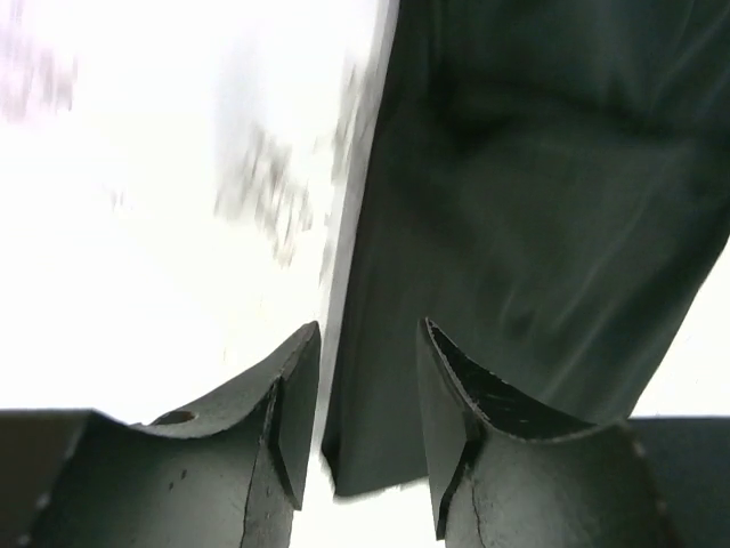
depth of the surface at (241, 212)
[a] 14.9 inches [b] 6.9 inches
[b] 6.9 inches

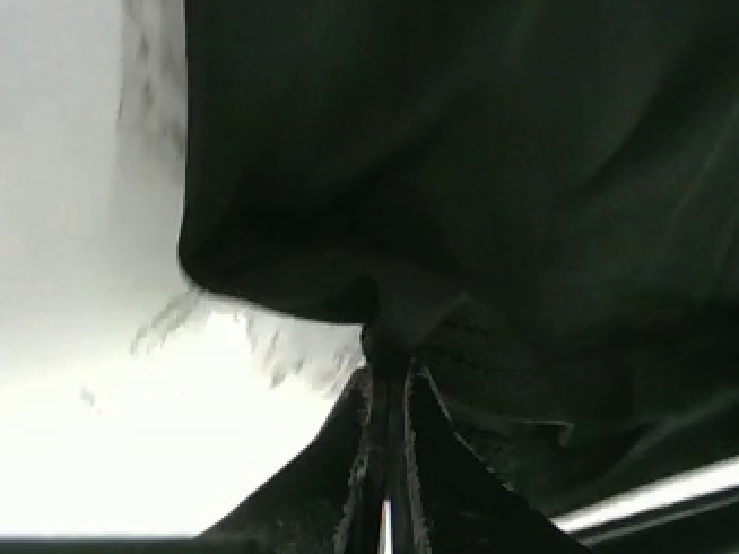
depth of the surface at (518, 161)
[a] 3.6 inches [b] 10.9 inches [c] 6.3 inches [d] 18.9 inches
[c] 6.3 inches

